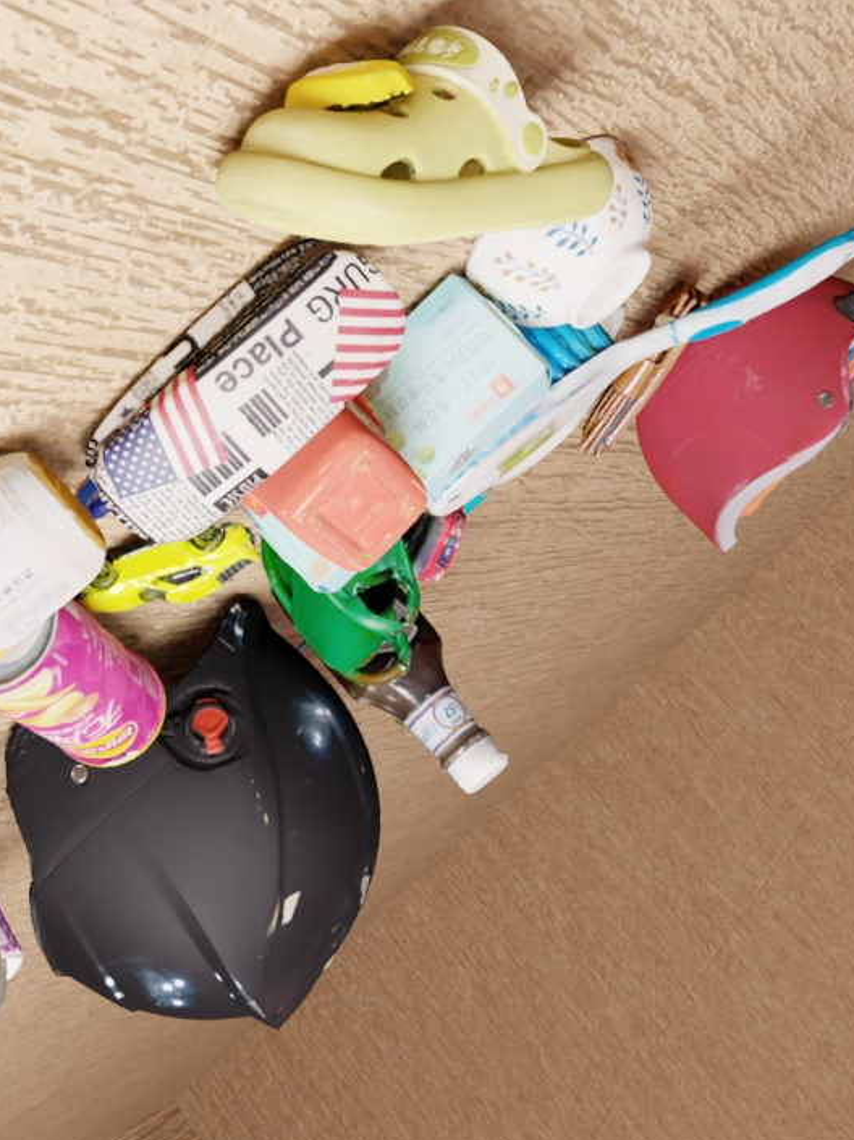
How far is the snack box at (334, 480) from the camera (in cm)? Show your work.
Opposite edges: (280, 554), (396, 451)
Actual size ~ 7.7 cm
Size in pixels = sqrt((396 - 280)**2 + (554 - 451)**2) = 155 px
Focal length ~ 1480 px
Distance = focal length * actual size / size in pixels = 1480 * 7.7 / 155 = 73.5 cm
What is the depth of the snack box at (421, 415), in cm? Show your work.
Opposite edges: (509, 318), (289, 563)
Actual size ~ 18.0 cm
Size in pixels = sqrt((509 - 289)**2 + (563 - 318)**2) = 329 px
Distance = focal length * actual size / size in pixels = 1480 * 18.0 / 329 = 81.0 cm
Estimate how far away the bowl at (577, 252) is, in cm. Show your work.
Opposite edges: (504, 313), (647, 185)
Actual size ~ 10.5 cm
Size in pixels = sqrt((647 - 504)**2 + (313 - 185)**2) = 192 px
Distance = focal length * actual size / size in pixels = 1480 * 10.5 / 192 = 80.9 cm
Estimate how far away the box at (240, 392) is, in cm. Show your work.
Opposite edges: (93, 517), (367, 264)
Actual size ~ 16.7 cm
Size in pixels = sqrt((367 - 93)**2 + (517 - 264)**2) = 373 px
Distance = focal length * actual size / size in pixels = 1480 * 16.7 / 373 = 66.3 cm
